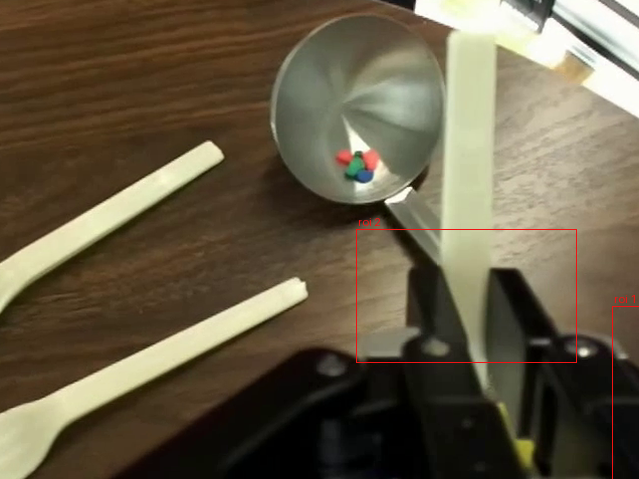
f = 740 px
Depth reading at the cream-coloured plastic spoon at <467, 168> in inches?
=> The cream-coloured plastic spoon at <467, 168> lies at roughly 6.5 in from the camera.
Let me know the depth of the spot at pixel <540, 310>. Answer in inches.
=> The z-distance from the camera to the spot at pixel <540, 310> is 5.7 in.
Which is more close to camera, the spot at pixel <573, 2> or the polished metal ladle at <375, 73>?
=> Comparing the spot at pixel <573, 2> and the polished metal ladle at <375, 73>, the smaller distance from the camera belongs to the polished metal ladle at <375, 73>.
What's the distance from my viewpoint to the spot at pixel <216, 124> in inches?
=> From where the picture was taken, the spot at pixel <216, 124> is about 11.6 in away.
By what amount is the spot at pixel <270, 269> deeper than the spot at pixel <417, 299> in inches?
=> The depth of the spot at pixel <270, 269> exceeds that of the spot at pixel <417, 299> by 4.4 in.
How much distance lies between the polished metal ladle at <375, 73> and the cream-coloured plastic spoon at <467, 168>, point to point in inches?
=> The Euclidean distance from the polished metal ladle at <375, 73> to the cream-coloured plastic spoon at <467, 168> measures 4.2 in.
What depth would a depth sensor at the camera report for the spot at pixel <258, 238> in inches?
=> The camera sees the spot at pixel <258, 238> at a depth of 10.7 in.
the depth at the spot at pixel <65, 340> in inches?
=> The range from the camera to the spot at pixel <65, 340> is 10.2 in.
